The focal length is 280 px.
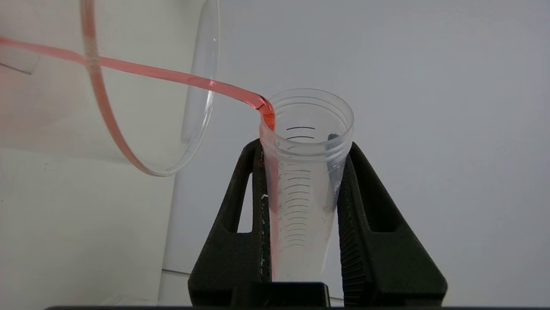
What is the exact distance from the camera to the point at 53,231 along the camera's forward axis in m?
0.173

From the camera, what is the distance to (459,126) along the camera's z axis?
338 mm

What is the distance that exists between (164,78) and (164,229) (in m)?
0.176

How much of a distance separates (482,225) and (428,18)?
26.1 centimetres

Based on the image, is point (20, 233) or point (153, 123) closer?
point (20, 233)

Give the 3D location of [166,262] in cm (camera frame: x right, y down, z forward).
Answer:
(-14.0, 13.1, 35.1)

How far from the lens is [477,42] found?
34.1cm

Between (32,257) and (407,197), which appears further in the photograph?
(407,197)

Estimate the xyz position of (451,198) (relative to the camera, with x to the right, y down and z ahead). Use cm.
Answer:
(21.0, 4.8, 33.5)

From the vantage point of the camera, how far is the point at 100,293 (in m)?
0.228

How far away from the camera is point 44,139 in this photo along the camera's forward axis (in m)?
0.159

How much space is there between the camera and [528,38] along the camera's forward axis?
338 millimetres

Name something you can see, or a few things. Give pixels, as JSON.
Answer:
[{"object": "tipped test tube", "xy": [303, 181]}]

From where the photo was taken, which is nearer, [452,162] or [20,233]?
[20,233]

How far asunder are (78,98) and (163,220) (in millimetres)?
187

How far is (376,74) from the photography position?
34.7 cm

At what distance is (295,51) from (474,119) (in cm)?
23.4

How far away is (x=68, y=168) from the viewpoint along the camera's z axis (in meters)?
0.179
